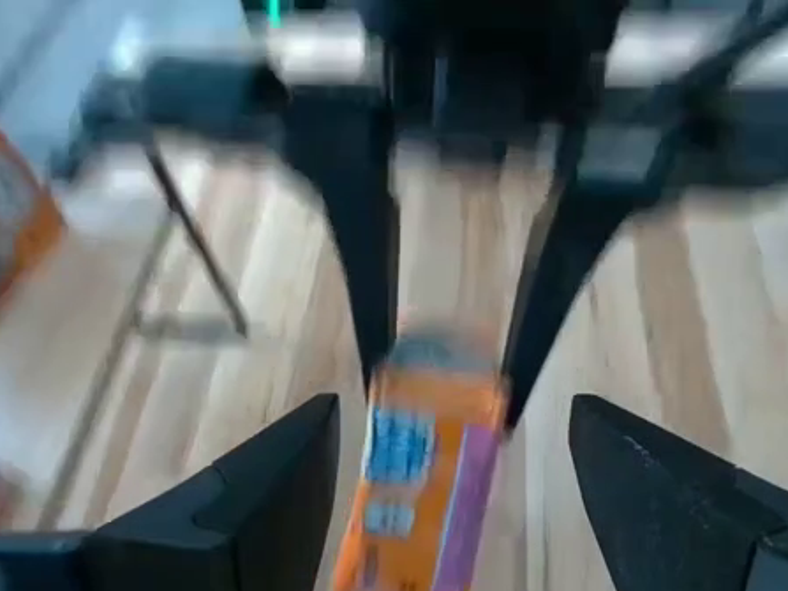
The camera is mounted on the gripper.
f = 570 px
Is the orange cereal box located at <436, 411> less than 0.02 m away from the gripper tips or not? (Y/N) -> N
